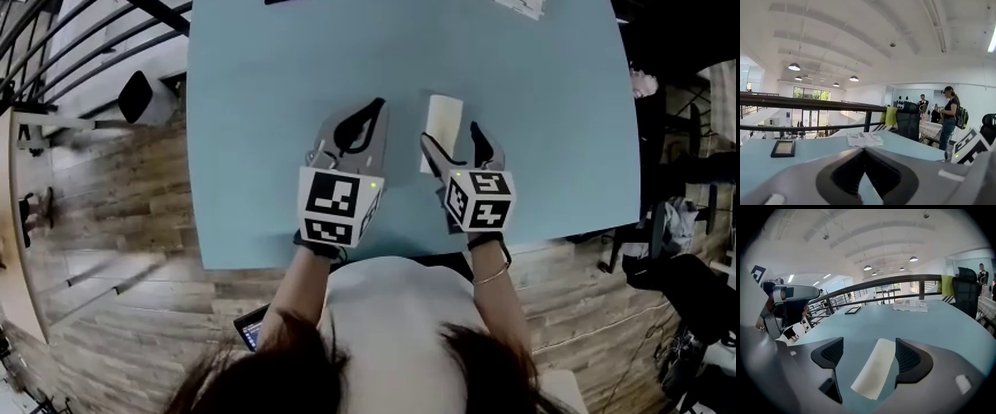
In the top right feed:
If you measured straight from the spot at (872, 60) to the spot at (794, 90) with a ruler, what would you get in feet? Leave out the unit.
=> 18.0
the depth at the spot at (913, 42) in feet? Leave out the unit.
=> 8.8
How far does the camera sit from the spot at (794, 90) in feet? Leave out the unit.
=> 14.7
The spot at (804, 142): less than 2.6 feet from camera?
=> Yes
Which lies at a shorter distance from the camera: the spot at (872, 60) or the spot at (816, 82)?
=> spot at (872, 60)
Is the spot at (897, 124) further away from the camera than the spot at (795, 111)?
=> No
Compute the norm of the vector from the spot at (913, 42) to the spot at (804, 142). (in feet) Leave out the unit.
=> 13.3
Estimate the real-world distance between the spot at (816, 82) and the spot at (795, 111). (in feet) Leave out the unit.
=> 8.8
